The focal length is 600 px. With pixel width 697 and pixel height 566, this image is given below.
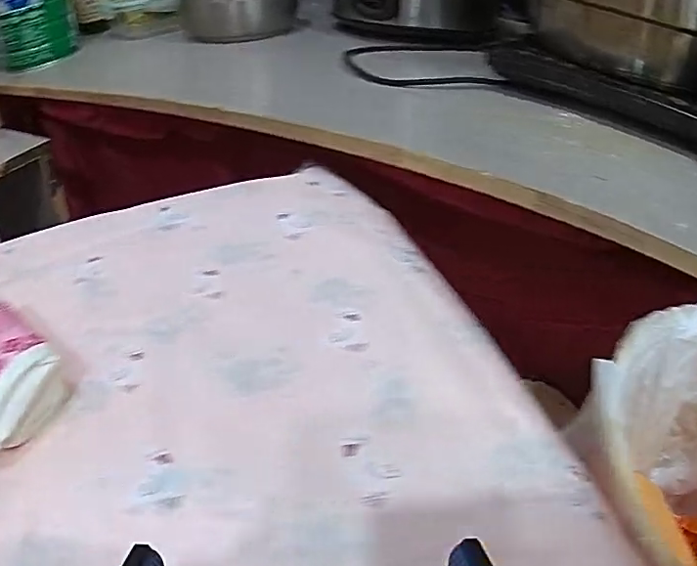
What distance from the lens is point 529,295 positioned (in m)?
0.578

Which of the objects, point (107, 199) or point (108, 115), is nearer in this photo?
point (108, 115)

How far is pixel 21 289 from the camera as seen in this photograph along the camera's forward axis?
1.204 feet

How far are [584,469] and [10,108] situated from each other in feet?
2.929

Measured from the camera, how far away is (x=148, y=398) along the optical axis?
11.37 inches

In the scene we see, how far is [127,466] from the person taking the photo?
0.253 meters

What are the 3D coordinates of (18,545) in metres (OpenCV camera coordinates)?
(-0.144, 0.109, 0.214)

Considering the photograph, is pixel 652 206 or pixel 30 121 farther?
pixel 30 121

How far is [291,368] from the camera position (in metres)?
0.306

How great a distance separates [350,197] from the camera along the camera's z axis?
46.4 cm

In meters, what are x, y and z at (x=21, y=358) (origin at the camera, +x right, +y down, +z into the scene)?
(-0.157, 0.031, 0.258)

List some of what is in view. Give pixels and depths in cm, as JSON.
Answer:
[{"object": "table", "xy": [283, 386], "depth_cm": 29.4}]

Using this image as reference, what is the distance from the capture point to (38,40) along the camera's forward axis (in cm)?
76.6

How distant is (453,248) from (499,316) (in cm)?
8.6

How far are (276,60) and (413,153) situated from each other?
320 millimetres

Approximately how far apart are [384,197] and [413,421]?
0.291 meters

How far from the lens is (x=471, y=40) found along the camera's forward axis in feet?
2.539

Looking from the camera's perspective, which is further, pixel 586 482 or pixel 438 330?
pixel 438 330
